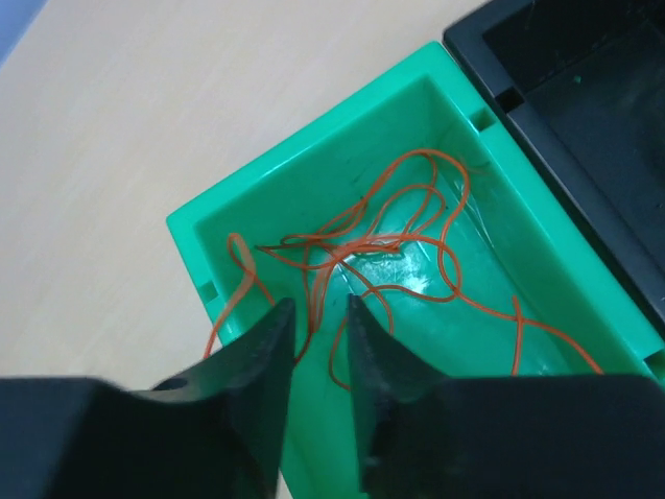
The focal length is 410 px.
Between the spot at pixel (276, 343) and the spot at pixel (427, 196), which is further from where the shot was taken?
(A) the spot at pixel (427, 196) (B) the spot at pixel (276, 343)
(A)
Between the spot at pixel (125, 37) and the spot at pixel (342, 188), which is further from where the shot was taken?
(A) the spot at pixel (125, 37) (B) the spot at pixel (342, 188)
(A)
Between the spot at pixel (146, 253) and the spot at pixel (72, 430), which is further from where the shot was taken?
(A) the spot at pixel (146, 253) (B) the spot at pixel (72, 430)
(A)
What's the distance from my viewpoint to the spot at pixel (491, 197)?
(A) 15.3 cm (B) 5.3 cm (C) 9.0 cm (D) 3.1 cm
(A)
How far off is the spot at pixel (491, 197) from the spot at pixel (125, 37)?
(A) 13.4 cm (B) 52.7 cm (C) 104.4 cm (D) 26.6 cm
(D)
